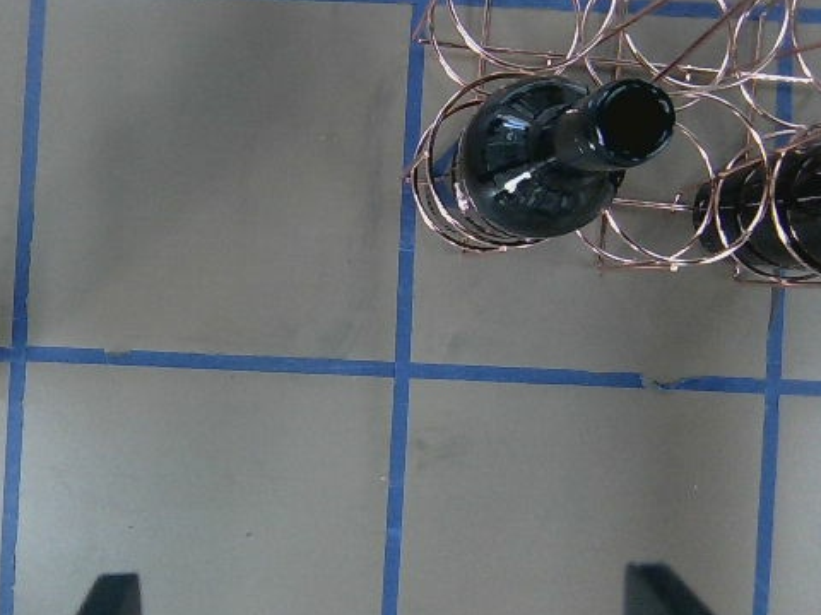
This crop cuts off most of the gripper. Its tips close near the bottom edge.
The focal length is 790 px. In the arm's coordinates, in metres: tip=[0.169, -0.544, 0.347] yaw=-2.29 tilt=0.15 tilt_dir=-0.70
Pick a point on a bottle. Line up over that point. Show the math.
Bottle: pixel (548, 147)
Going straight down, the gripper lands at: (342, 414)
Gap right in the image ≈ 0.077 m
Gap up in the image ≈ 0.122 m
Image right, in the arm's axes = (cos(yaw), sin(yaw)) = (cos(-2.29), sin(-2.29)) = (-0.659, -0.752)
Image up, in the arm's axes = (-sin(yaw), cos(yaw)) = (0.752, -0.659)
Move = gap right × image right + gap up × image up = 0.077 × (-0.659, -0.752) + 0.122 × (0.752, -0.659) = (0.041, -0.138) m
Goal = tip + move = (0.169, -0.544) + (0.041, -0.138) = (0.210, -0.682) m
Length of the move = √(0.041² + (-0.138)²) = 0.144 m
Lined up before moving (within 0.02 m)? 0.144 ≥ 0.02, so no
